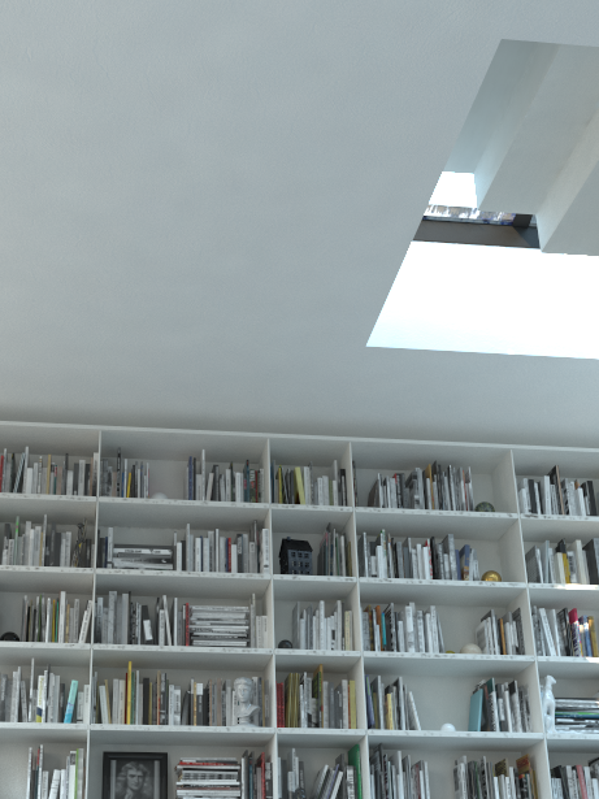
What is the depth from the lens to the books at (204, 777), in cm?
528.1
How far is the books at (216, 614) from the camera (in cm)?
559.2
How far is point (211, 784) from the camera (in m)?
5.259
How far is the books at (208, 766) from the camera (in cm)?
529.8
